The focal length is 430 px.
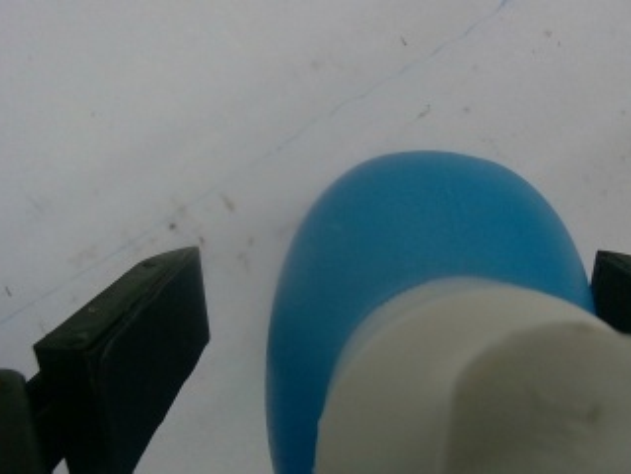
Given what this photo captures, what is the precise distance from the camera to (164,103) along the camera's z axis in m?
0.23

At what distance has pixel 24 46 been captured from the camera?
0.23 m

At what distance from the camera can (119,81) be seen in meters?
0.23

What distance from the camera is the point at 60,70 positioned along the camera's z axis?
0.764ft

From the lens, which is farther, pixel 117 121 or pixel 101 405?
pixel 117 121

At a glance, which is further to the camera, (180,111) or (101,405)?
(180,111)

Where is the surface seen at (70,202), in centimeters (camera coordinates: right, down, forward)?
(-12.8, -1.8, 23.3)

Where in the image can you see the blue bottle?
(424, 257)

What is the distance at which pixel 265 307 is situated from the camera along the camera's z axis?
227 millimetres

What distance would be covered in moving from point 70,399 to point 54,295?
0.650 ft

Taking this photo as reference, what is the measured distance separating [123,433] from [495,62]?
230 millimetres

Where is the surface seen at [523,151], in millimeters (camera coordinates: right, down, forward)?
(110, -45, 217)

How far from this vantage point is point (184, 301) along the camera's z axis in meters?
0.09

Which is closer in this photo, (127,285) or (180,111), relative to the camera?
(127,285)

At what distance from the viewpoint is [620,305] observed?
82mm

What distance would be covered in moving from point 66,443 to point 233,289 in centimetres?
16.2

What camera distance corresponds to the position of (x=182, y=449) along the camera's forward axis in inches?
9.07
